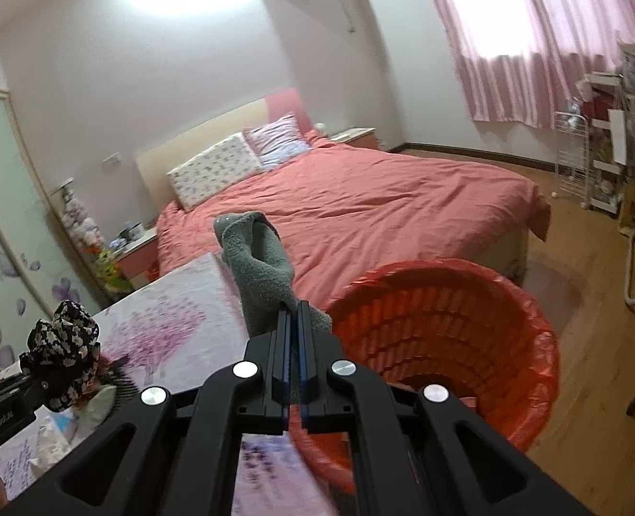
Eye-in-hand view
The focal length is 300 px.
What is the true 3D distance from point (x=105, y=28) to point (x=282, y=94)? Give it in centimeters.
170.7

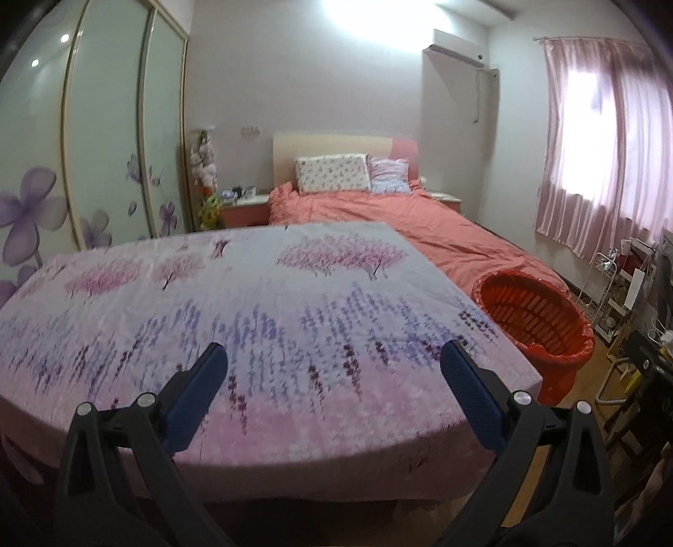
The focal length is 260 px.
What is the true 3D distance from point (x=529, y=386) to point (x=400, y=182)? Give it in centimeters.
236.7

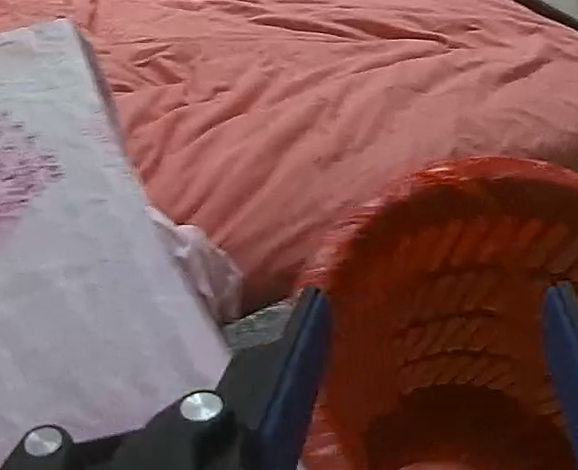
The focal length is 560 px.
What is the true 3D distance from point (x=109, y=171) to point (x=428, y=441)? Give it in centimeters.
30.5

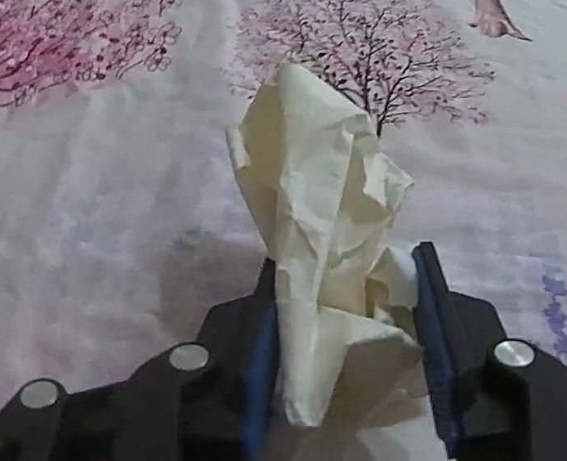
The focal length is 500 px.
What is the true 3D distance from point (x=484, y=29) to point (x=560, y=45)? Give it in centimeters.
5.1

